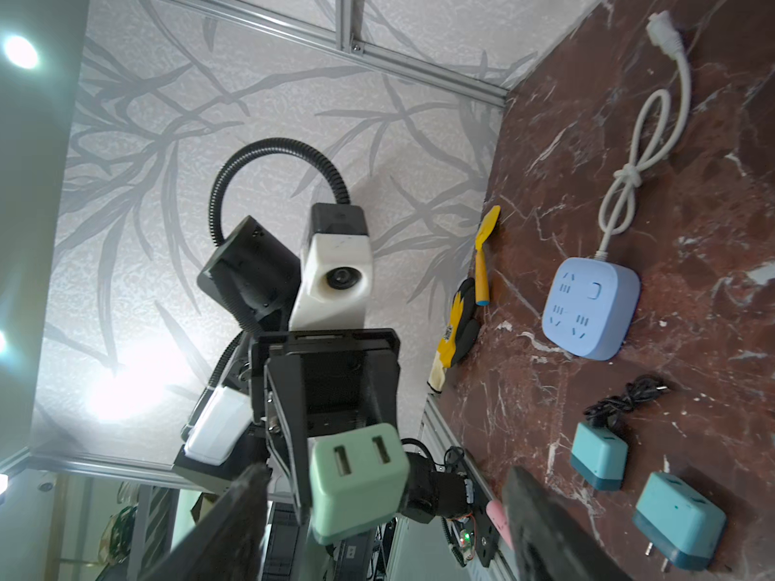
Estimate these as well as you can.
<question>If the arm carries something sideways from the plug at pixel column 356, row 483 to the blue square socket block at pixel column 587, row 306, which direction does it move across the picture, left or right?</question>
<answer>Right</answer>
<question>Scanning the photo from the right edge inward, does the plug at pixel column 356, row 483 show up later than the blue square socket block at pixel column 587, row 306?</question>
<answer>Yes</answer>
<question>Suppose the blue square socket block at pixel column 587, row 306 and the plug at pixel column 356, row 483 traded spots. Would the blue square socket block at pixel column 587, row 306 then be farther from the camera than the plug at pixel column 356, row 483?</question>
<answer>No</answer>
